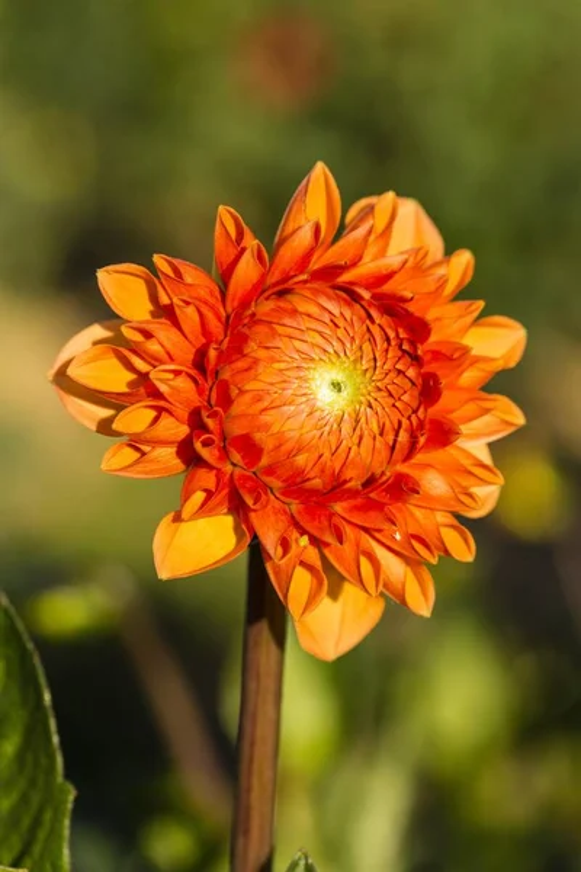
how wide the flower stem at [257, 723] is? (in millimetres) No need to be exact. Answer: I'd estimate 7mm.
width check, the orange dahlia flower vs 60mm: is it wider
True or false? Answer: true
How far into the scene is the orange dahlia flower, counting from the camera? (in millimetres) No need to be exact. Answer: 338mm or so.
